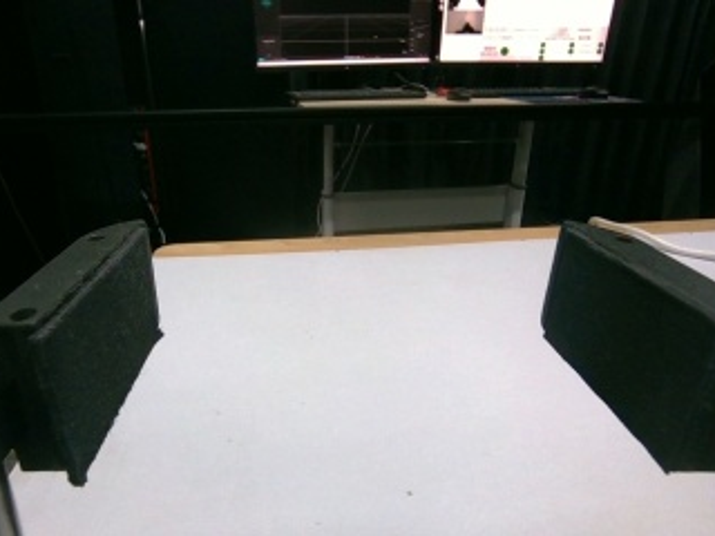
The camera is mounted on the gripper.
how far away is the spot at (365, 166) from the camera in this shot
No need to be exact. Tell me briefly.

I'd estimate 2.3 m.

Hey, which is nearer the camera, the spot at (235, 510) or the spot at (412, 161)? Tell me briefly.

The spot at (235, 510) is in front.

Roughly how far is the spot at (403, 452) from the spot at (347, 56) in the actual scene? No need to be exact. Tell me briefly.

Somewhere around 1.7 m.

Quick one: depth of the spot at (106, 103)? No need to be exact. Tell me briefly.

Estimated at 1.4 m.

